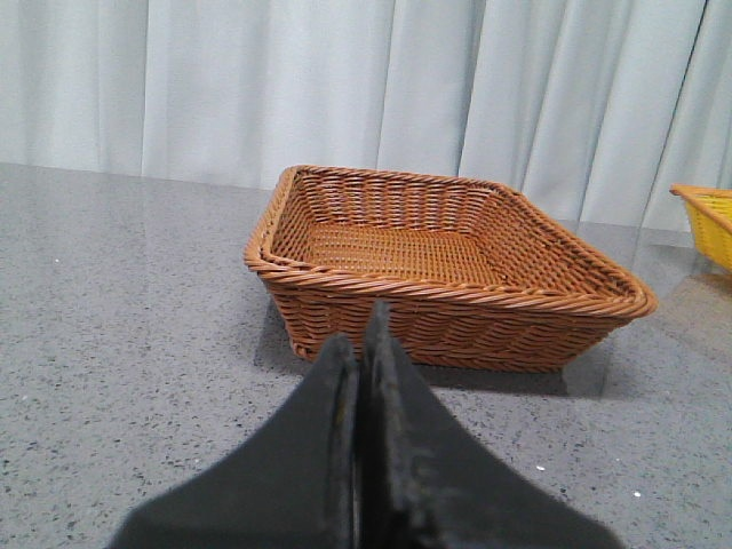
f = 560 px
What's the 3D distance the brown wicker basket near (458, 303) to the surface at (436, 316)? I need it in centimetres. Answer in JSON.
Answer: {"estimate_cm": 1.9}
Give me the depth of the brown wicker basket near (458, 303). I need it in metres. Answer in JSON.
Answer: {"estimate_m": 0.300}
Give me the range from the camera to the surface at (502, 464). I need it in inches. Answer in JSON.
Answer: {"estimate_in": 2.7}
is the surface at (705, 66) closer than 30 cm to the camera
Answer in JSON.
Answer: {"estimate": false}
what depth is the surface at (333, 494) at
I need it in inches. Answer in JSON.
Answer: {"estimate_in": 2.5}
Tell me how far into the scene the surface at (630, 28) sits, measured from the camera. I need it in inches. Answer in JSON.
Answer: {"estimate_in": 29.3}
